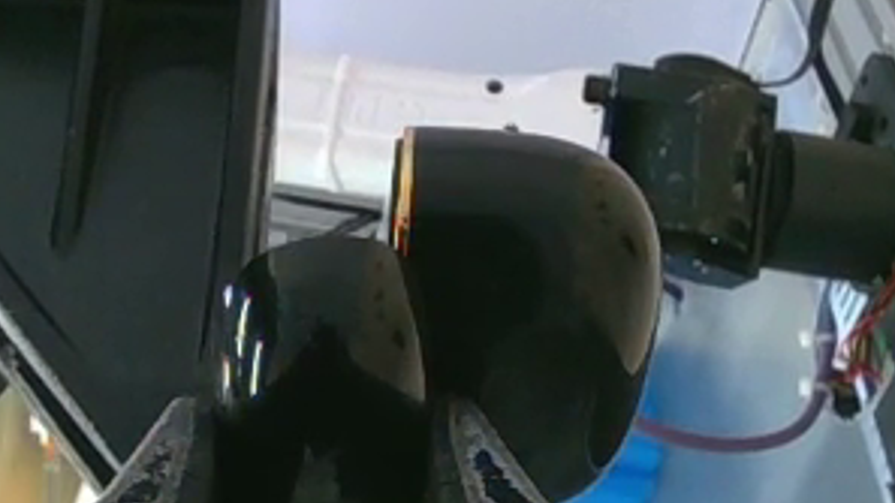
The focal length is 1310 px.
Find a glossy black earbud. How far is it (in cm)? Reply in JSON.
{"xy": [317, 350], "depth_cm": 12.3}
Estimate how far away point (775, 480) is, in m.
0.687
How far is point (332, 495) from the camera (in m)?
0.125
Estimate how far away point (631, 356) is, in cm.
14.9
